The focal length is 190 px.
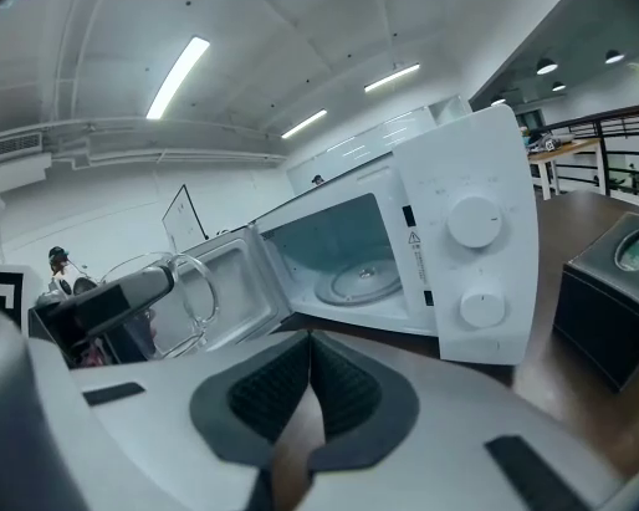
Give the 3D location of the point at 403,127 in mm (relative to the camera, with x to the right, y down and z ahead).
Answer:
(2160, -3190, 3922)

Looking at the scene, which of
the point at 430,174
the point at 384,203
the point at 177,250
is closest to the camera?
the point at 430,174

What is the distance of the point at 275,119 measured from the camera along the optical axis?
425.7 cm

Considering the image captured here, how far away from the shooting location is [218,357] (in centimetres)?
7.4

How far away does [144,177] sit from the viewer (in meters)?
2.355

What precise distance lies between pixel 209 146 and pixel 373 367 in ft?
14.951

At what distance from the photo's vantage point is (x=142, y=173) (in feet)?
7.602

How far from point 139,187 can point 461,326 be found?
13.185ft

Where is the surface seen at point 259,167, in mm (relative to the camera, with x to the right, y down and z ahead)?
(-1699, -2487, 4801)

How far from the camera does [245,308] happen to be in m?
0.391

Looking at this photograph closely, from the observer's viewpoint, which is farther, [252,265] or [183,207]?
[183,207]

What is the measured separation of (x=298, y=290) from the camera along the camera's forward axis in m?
0.459

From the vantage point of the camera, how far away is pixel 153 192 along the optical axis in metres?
2.494

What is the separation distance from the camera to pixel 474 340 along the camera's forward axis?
6.23 inches

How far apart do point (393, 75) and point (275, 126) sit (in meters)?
3.349

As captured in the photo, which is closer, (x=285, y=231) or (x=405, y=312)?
(x=405, y=312)

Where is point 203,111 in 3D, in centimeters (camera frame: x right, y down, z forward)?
(-242.3, -298.9, 286.7)

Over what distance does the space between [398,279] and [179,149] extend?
150.44 inches

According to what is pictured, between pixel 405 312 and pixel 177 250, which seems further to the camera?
pixel 177 250

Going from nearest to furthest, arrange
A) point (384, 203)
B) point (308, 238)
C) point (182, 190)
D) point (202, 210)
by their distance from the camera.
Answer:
point (384, 203)
point (308, 238)
point (182, 190)
point (202, 210)

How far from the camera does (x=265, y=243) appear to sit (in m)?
0.409

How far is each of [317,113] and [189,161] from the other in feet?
9.727

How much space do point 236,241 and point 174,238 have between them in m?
2.613
